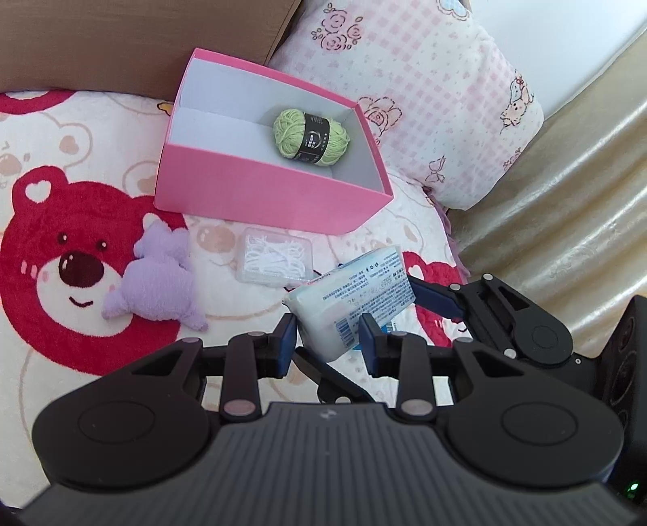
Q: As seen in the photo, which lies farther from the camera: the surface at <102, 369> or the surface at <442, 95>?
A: the surface at <442, 95>
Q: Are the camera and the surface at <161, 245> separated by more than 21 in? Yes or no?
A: no
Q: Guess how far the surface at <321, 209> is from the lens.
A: roughly 14.8 in
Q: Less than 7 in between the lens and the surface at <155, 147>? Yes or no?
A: no
